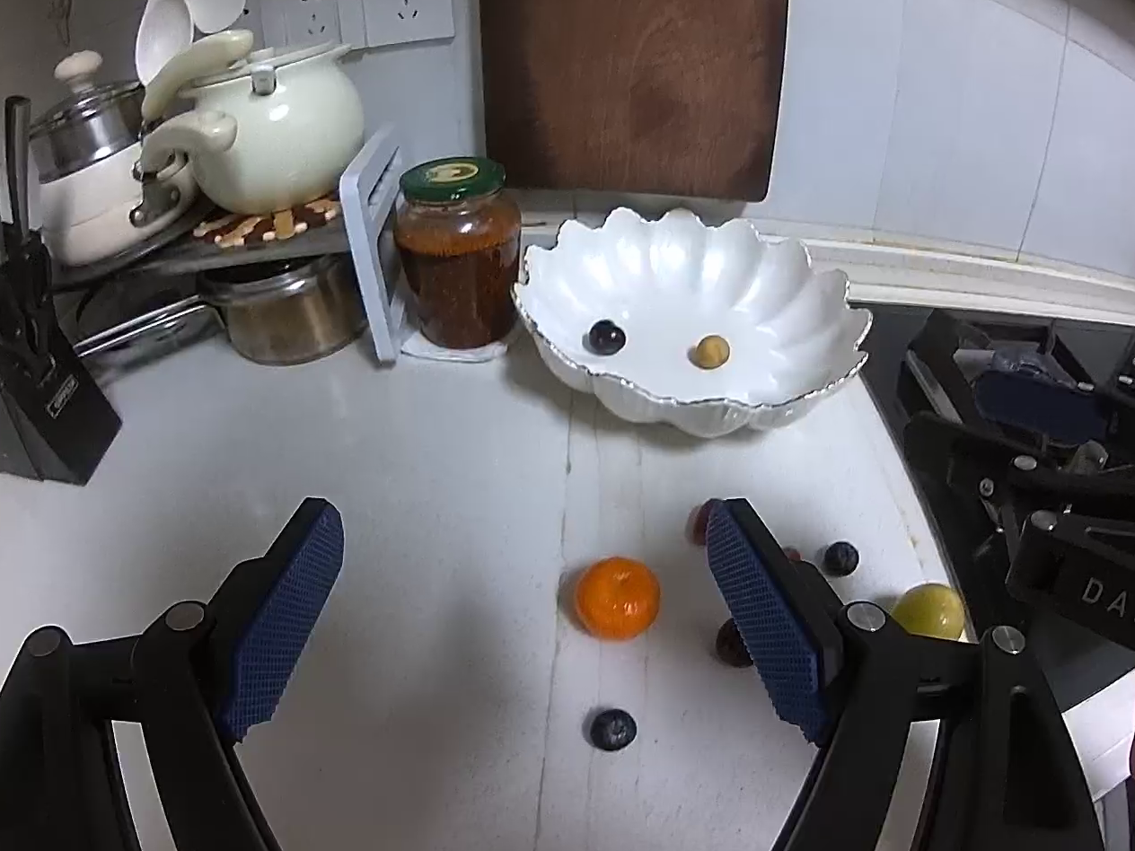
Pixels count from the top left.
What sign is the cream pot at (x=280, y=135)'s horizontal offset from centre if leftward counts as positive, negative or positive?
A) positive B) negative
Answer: A
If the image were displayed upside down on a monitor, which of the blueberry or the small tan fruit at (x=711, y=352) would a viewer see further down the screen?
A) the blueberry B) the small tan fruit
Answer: B
